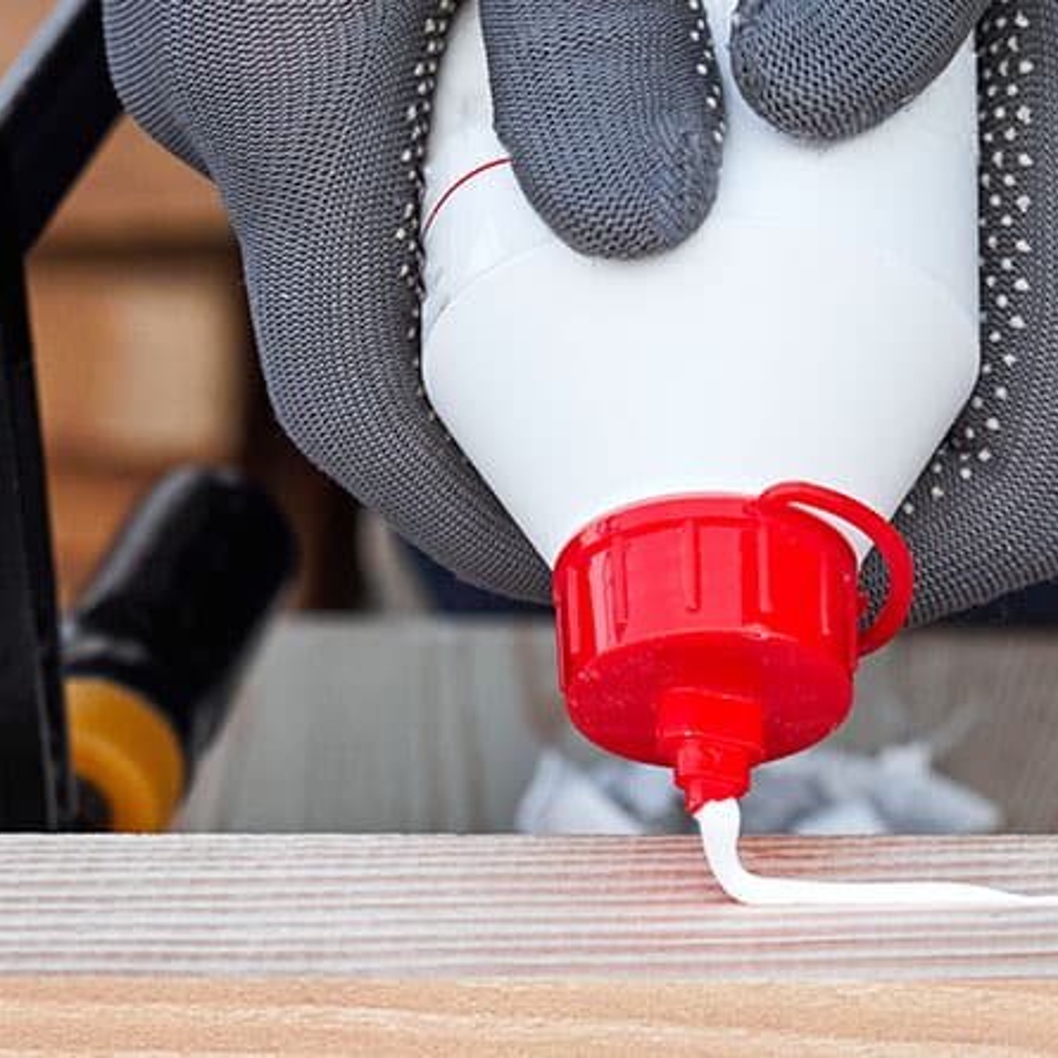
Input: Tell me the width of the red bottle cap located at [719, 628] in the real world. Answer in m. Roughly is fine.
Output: Probably around 0.03 m.
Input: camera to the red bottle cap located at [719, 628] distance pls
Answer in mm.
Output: Its depth is about 450 mm.
